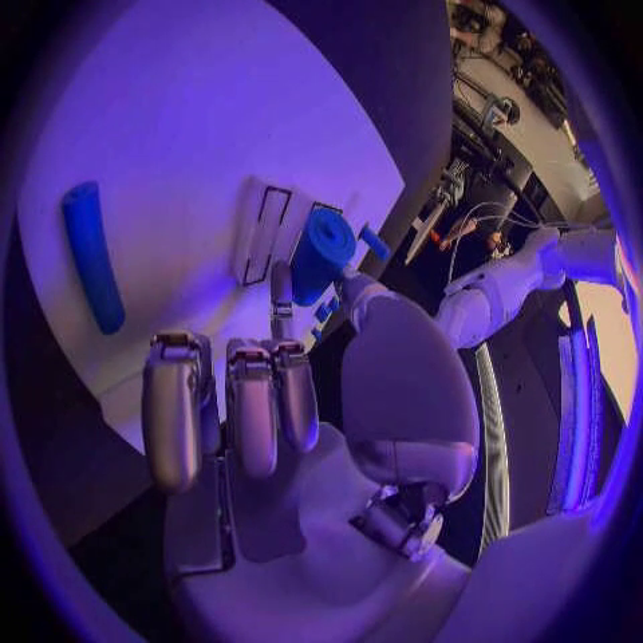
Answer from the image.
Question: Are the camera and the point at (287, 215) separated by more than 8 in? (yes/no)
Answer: no

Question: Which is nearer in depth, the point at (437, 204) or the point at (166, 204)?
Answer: the point at (166, 204)

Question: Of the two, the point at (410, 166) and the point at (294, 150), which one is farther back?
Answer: the point at (410, 166)

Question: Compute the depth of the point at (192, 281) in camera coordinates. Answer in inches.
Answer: 4 in

